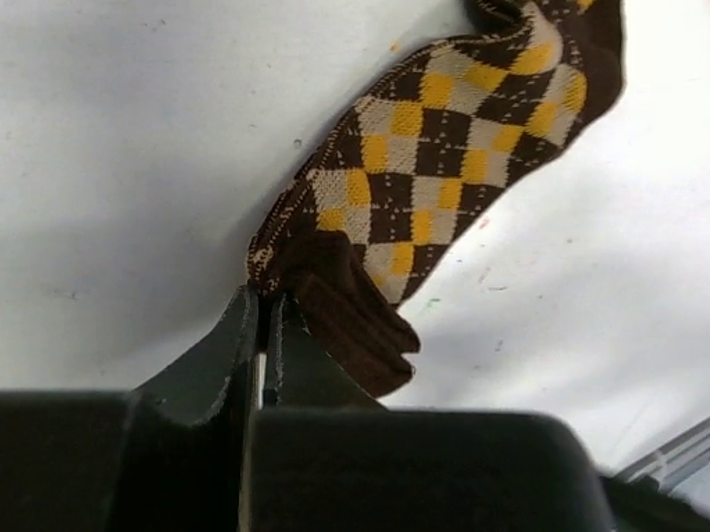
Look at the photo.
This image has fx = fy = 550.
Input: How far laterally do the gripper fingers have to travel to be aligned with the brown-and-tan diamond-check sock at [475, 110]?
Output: 6.5 centimetres to the right.
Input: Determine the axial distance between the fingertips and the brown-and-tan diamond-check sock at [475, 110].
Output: 6.4 centimetres.
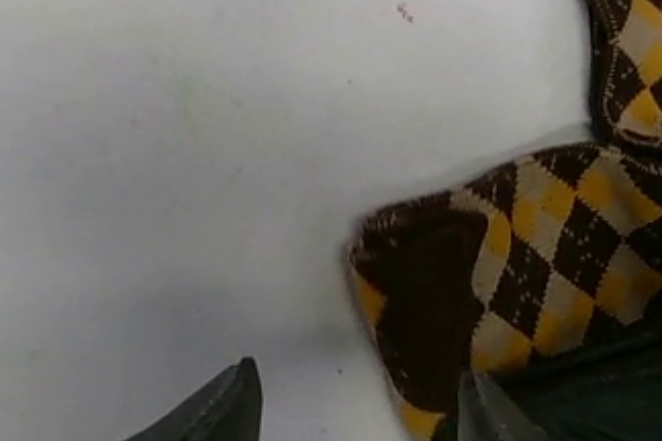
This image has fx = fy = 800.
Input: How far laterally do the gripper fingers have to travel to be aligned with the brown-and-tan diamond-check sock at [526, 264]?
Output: 4.5 centimetres to the right.
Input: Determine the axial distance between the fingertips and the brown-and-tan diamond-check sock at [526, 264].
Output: 7.4 centimetres.
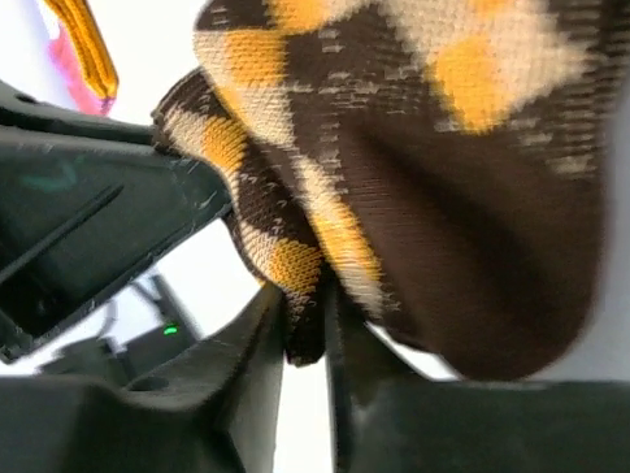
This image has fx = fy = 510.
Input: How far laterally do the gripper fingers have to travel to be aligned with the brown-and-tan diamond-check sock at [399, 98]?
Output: 1.8 centimetres to the right.
